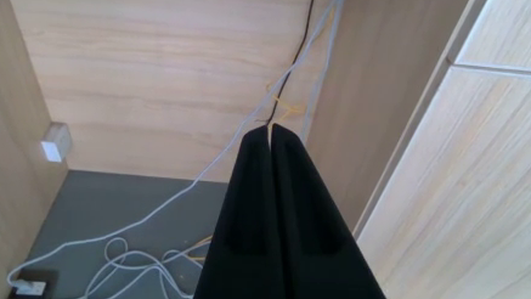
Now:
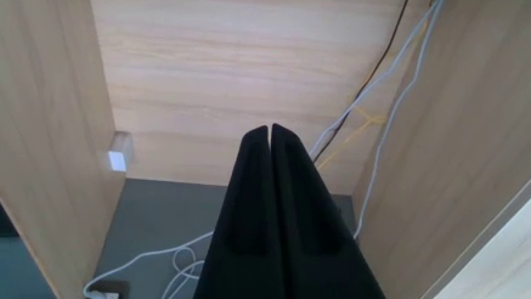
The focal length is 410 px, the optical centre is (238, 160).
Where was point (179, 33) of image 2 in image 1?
[97, 22]
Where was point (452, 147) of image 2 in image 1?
[347, 135]
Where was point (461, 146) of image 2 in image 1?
[353, 133]
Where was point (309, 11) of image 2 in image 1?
[222, 0]
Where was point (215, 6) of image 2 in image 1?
out of view
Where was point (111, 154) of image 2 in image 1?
[44, 145]
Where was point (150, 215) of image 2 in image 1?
[88, 206]
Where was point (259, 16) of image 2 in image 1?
[173, 5]
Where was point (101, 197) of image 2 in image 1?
[31, 186]
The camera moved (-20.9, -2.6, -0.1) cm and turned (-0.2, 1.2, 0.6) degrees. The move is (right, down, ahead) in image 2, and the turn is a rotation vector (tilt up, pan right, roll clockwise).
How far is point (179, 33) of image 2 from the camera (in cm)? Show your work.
Same point in image 1: (97, 22)
Lens distortion: small
With the camera's turn undone = (97, 22) rotated by (0.2, -1.2, -0.6) degrees = (86, 21)
Disparity in x = 86 - 179 = -93 px
Pixels from centre = 86 - 238 = -152 px
Depth = (focal length · move right - pixels from centre · move ahead) / disparity = (410 · (-20.9) - (-152) · (-0.1)) / (-93) = (-8569 - 15.2) / (-93) = -8584.2 / (-93) = 92.3 cm
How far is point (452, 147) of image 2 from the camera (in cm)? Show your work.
Same point in image 1: (347, 135)
Lens distortion: small
With the camera's turn undone = (347, 135) rotated by (0.2, -1.2, -0.6) degrees = (338, 133)
Disparity in x = 338 - 452 = -114 px
Pixels from centre = 338 - 238 = 100 px
Depth = (focal length · move right - pixels from centre · move ahead) / disparity = (410 · (-20.9) - 100 · (-0.1)) / (-114) = (-8569 - (-10)) / (-114) = -8559 / (-114) = 75.1 cm
